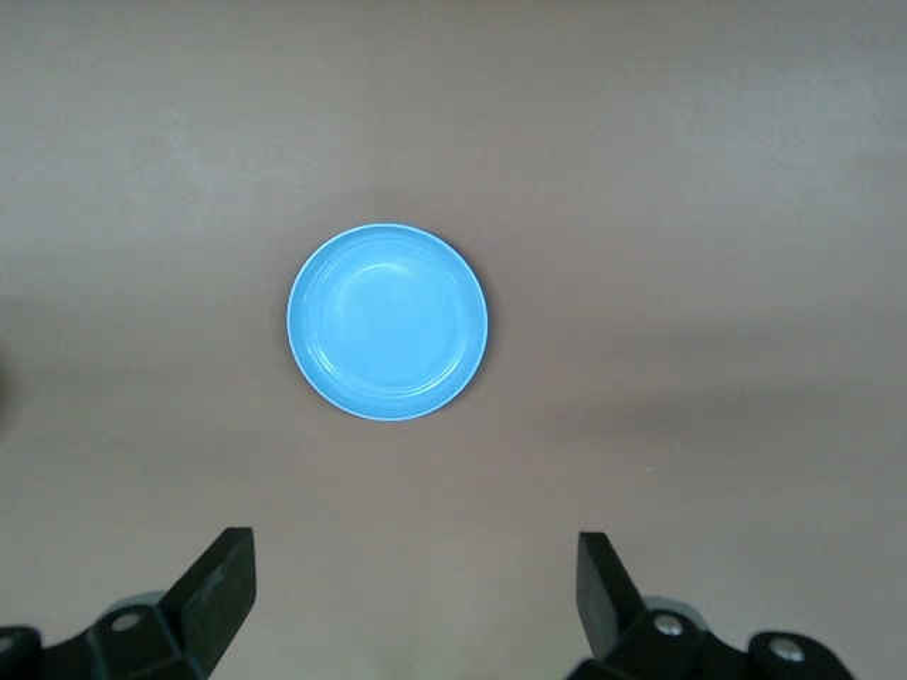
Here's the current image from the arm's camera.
Input: how far left-right is the plate at column 386, row 310 relative to the hand
Output: The arm's lateral step to align the jaws with the plate at column 386, row 310 is 5.8 centimetres to the left.
Input: tcp to the plate at column 386, row 310 along the approach axis, how far
Output: In the pointing direction, the distance still to close between the jaws and the plate at column 386, row 310 is 40.7 centimetres.
Input: What is the up/down distance the TCP must travel in the tool frame to align with the plate at column 386, row 310?
Output: To bring the jaws onto the plate at column 386, row 310 vertically in the wrist view, the gripper should travel 4.5 centimetres up.
